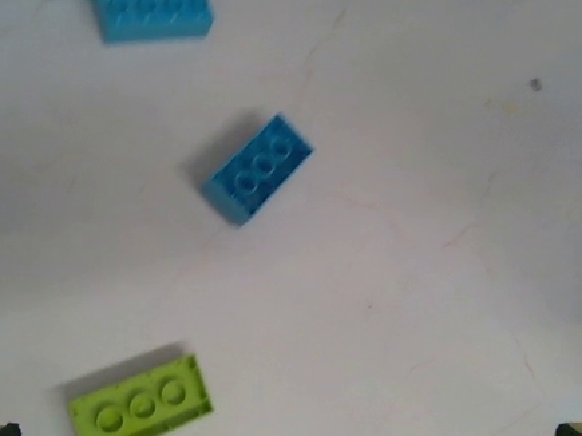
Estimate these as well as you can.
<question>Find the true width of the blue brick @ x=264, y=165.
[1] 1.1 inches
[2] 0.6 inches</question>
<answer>1</answer>
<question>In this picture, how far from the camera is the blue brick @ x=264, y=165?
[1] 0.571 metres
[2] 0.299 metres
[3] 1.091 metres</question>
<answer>2</answer>
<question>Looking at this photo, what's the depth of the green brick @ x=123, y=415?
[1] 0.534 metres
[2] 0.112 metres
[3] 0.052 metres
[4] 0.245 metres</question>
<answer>4</answer>
